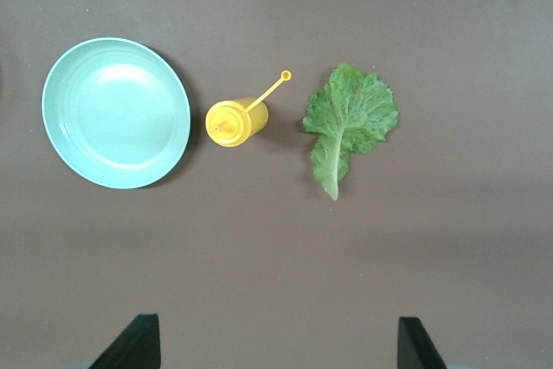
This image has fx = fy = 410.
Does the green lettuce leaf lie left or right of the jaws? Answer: Right.
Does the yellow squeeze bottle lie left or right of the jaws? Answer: Left.
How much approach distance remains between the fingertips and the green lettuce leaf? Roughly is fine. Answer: About 381 millimetres.
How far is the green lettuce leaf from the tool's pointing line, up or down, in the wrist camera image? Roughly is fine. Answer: It's 100 millimetres up.
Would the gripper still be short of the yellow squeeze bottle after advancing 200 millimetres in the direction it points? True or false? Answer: True
